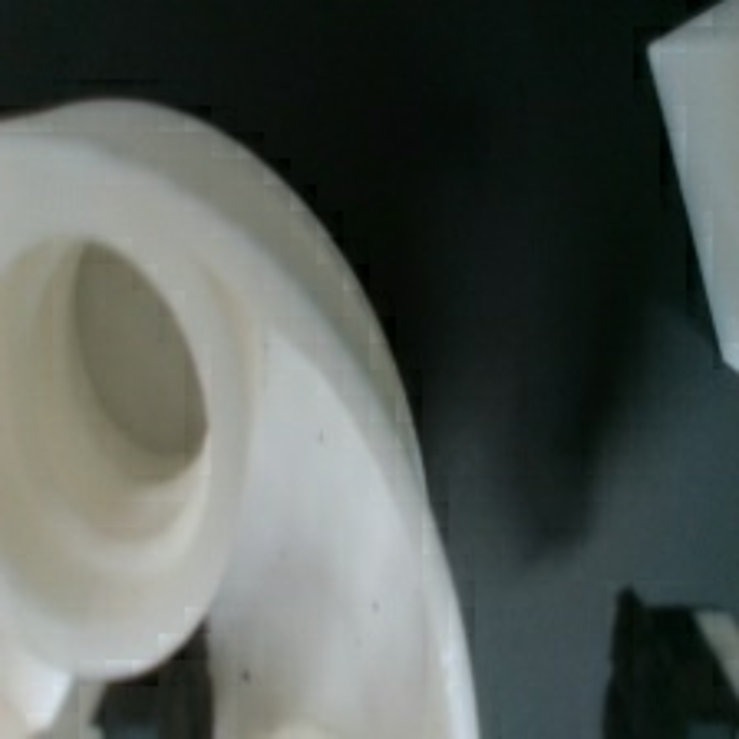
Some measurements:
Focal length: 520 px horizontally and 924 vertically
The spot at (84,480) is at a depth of 6.9 centimeters.
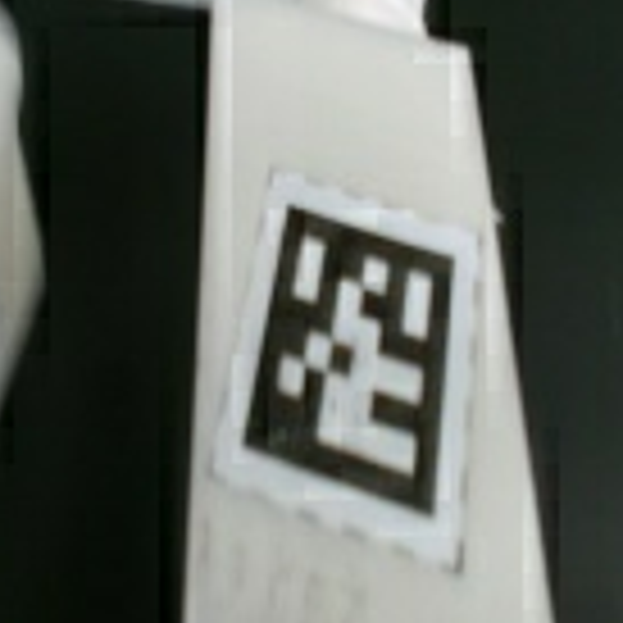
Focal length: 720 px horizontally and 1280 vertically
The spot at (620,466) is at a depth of 18.4 centimeters.
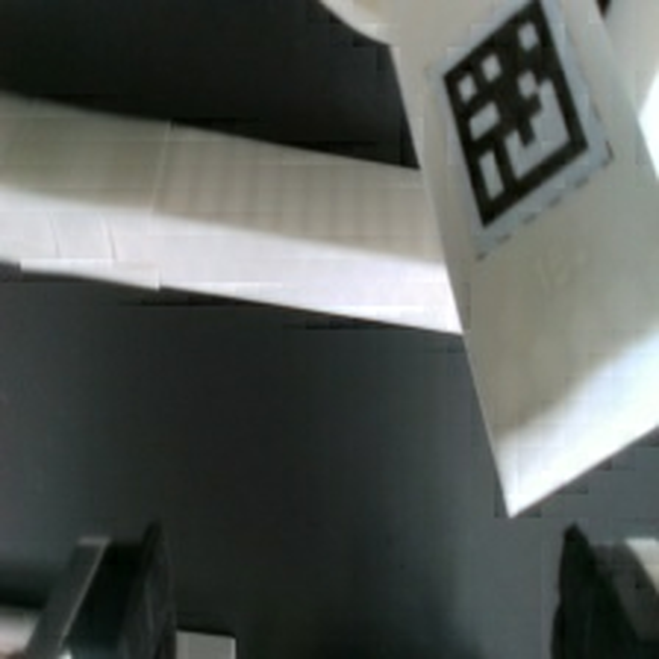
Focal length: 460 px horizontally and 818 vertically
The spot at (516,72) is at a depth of 8.9 centimeters.
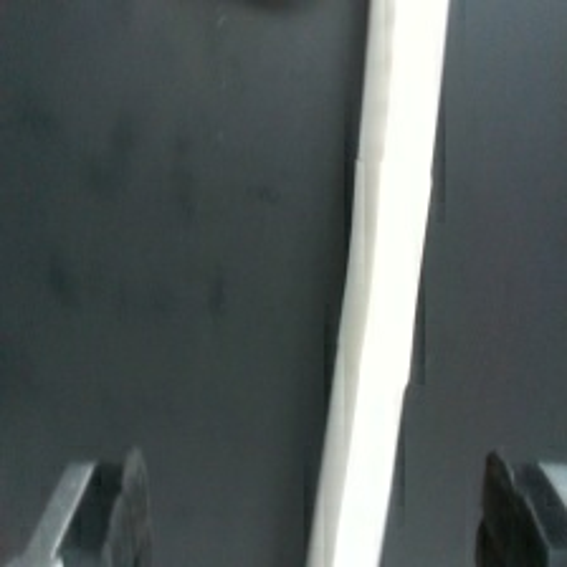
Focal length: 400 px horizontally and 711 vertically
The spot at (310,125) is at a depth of 18.3 centimeters.
